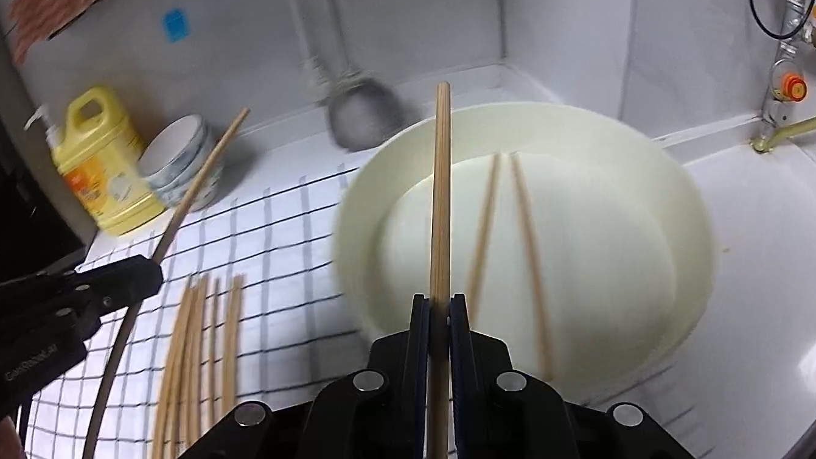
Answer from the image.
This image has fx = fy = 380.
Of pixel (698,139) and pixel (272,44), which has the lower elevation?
pixel (698,139)
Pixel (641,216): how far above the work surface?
2.4cm
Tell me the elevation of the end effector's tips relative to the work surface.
14.5cm
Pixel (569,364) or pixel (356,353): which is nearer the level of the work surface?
pixel (356,353)
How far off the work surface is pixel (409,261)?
2.2cm
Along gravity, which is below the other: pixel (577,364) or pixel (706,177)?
pixel (706,177)
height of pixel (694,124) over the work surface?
4.6cm
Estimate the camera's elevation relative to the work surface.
26.3cm
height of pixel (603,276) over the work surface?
2.3cm
